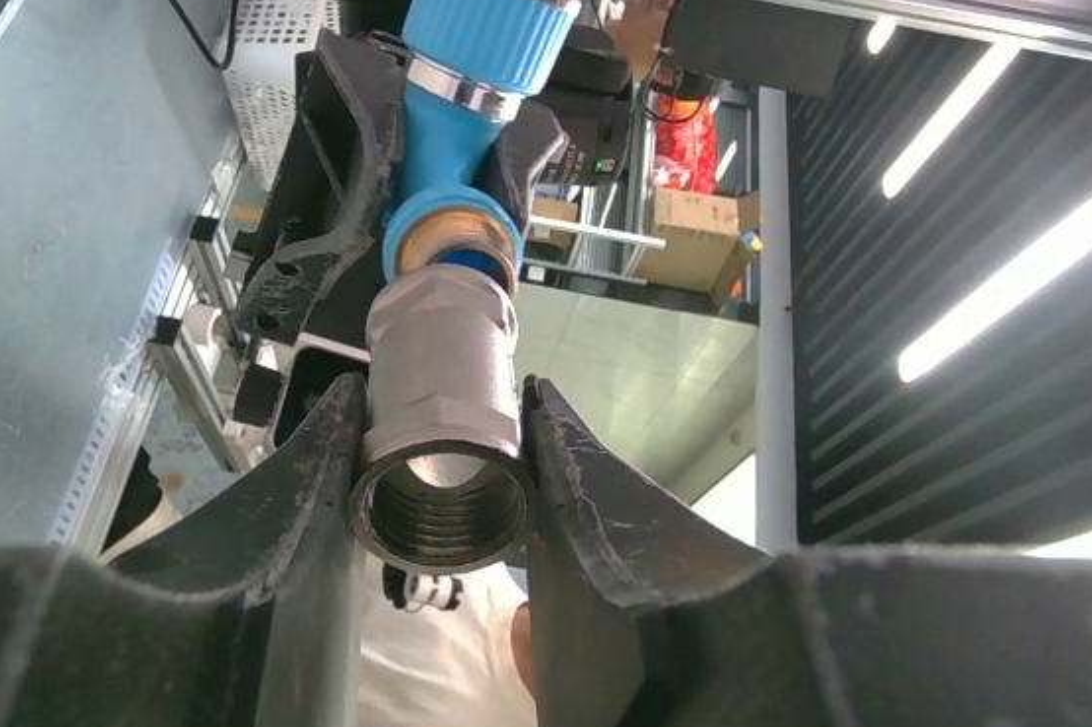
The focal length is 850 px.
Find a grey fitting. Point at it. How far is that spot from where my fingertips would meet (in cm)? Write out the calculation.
Where the fingertips would meet: pixel (449, 388), depth: about 14.9 cm
Grey fitting: pixel (444, 489), depth: about 12.2 cm
Ahead = object depth - fingertip depth = 12.2 - 14.9 = -2.7 cm
Right of the fingertips: about 0.0 cm
Down from the fingertips: about 1.1 cm
Straight-line distance = sqrt(ahead^2 + right^2 + down^2) = sqrt((-2.7)^2 + 0.0^2 + 1.1^2) = 2.9 cm
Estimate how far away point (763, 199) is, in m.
4.641
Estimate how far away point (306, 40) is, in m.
0.826
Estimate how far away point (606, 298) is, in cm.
450.3
